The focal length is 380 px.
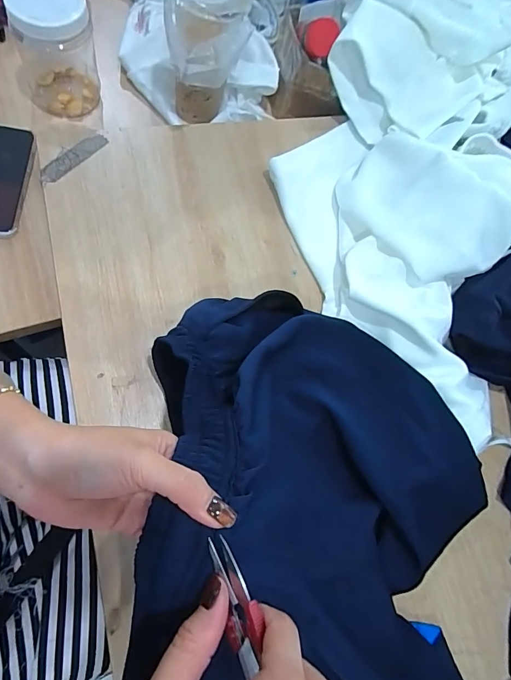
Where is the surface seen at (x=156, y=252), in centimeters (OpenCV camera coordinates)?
(-12.3, -10.5, 44.7)

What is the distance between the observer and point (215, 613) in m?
0.180

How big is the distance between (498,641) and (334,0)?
83.4 centimetres

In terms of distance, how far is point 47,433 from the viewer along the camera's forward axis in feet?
0.672

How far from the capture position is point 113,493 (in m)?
0.204

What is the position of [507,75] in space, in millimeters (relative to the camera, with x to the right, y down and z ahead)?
(384, -411, 649)

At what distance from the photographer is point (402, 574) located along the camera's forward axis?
373mm

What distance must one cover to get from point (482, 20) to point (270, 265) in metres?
0.442

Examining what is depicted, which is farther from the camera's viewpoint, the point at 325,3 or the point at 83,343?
the point at 325,3

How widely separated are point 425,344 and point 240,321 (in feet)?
0.688

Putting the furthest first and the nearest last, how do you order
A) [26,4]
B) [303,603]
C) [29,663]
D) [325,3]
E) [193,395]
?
1. [325,3]
2. [26,4]
3. [29,663]
4. [193,395]
5. [303,603]

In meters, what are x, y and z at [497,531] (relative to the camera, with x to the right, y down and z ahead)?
(0.262, 0.213, 0.446)

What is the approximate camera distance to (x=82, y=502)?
8.34 inches

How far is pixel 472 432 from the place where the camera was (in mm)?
435

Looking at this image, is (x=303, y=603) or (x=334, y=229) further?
(x=334, y=229)

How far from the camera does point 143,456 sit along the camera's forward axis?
20.5 cm

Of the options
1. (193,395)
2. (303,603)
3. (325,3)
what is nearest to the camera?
(303,603)

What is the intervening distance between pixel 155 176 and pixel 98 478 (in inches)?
15.78

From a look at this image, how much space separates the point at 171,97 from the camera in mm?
572

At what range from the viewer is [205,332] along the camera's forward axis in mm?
360

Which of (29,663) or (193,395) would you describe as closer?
(193,395)

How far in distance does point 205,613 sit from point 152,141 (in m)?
0.517

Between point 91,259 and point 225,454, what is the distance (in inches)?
11.77
